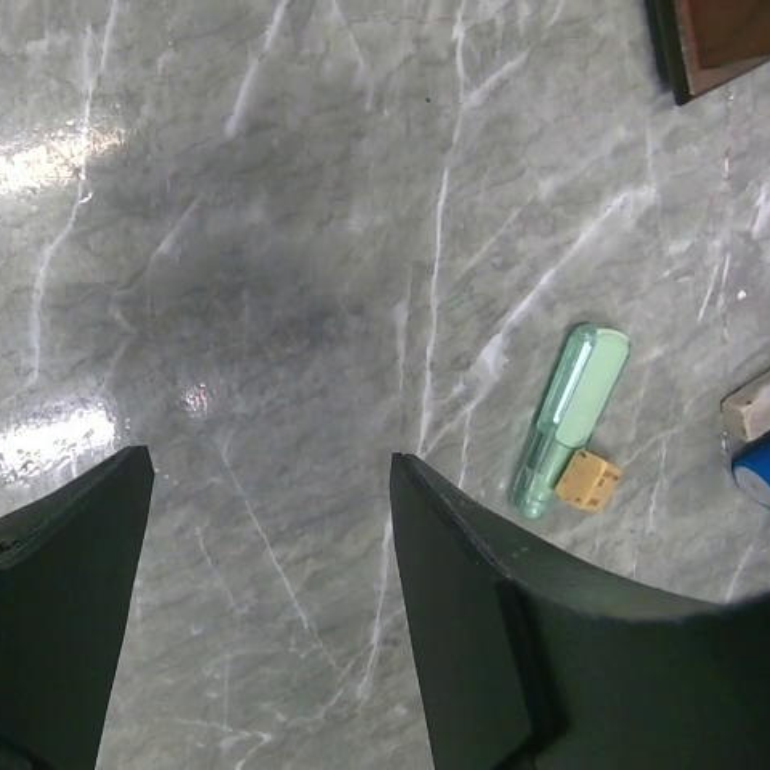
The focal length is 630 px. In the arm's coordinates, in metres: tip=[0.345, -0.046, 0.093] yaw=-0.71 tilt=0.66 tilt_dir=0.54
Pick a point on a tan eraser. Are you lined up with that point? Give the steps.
Tan eraser: at (762, 405)
Spot straight below the gripper: (224, 380)
Error right in the image ≈ 0.238 m
Error up in the image ≈ -0.019 m
Image right, in the arm's axes = (cos(yaw), sin(yaw)) = (cos(-0.71), sin(-0.71)) = (0.758, -0.652)
Image up, in the arm's axes = (-sin(yaw), cos(yaw)) = (0.652, 0.758)
Move = error right · image right + error up · image up = 0.238 · (0.758, -0.652) + (-0.019) · (0.652, 0.758) = (0.168, -0.170) m
Goal = tip + move = (0.345, -0.046) + (0.168, -0.170) = (0.513, -0.216) m
Length of the move = √(0.168² + (-0.170)²) = 0.239 m
Lined up (within 0.02 m)? 0.239 ≥ 0.02, so no
